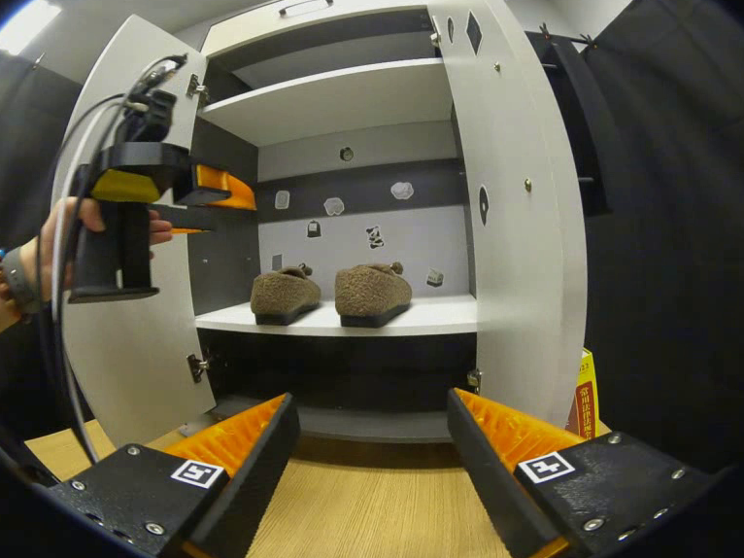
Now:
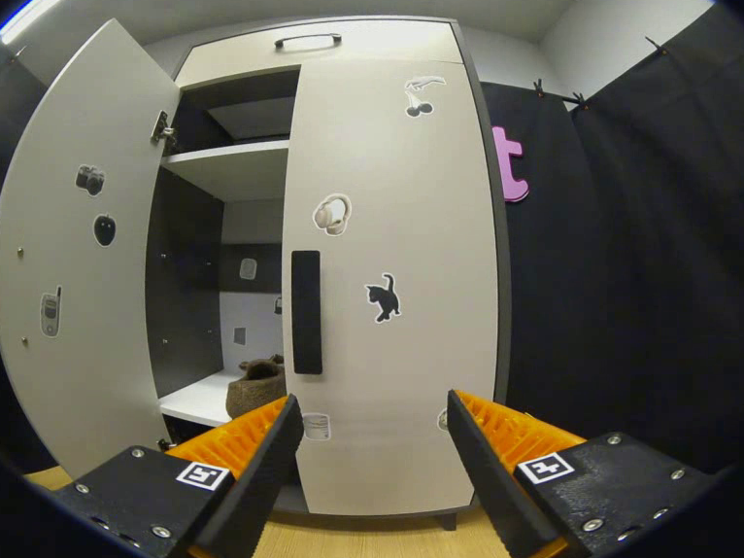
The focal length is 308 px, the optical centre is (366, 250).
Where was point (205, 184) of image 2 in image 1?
[239, 131]
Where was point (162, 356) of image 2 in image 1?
[202, 279]
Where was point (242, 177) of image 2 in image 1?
[269, 121]
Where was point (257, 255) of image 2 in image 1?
[289, 186]
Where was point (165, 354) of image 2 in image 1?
[205, 277]
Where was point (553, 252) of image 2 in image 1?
[585, 178]
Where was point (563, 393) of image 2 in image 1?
[615, 331]
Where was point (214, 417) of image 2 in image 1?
[238, 325]
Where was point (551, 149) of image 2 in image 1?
[568, 84]
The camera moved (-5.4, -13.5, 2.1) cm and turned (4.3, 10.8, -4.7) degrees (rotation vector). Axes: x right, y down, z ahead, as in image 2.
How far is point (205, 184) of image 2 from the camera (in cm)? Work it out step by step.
In image 1: (239, 131)
Lens distortion: too large to triangulate
Depth by eye ≈ 55.8 cm
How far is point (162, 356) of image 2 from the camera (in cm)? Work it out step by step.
In image 1: (202, 279)
Lens distortion: too large to triangulate
Depth by eye ≈ 42.5 cm
